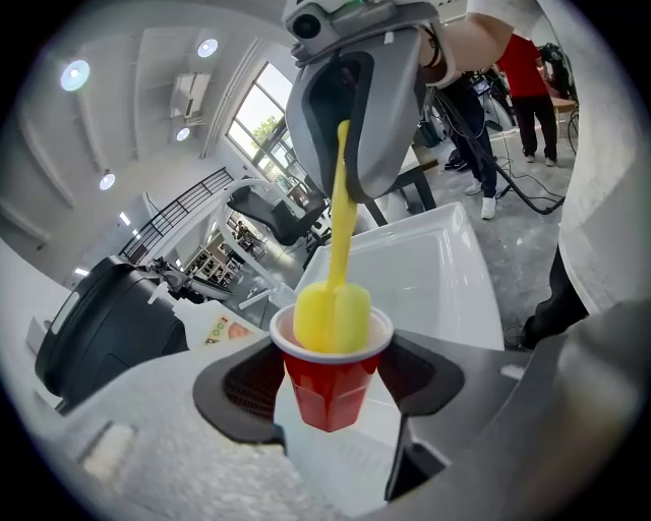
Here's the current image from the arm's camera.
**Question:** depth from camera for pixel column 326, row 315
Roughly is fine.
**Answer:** 0.06 m

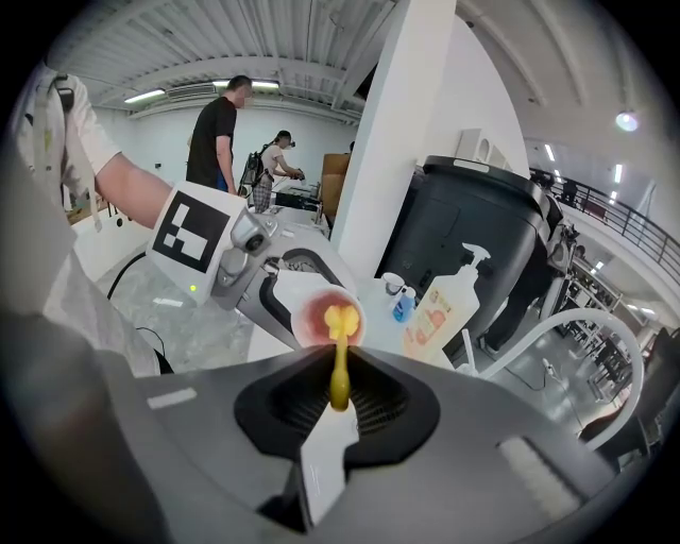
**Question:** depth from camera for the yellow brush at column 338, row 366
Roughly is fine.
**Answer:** 0.10 m

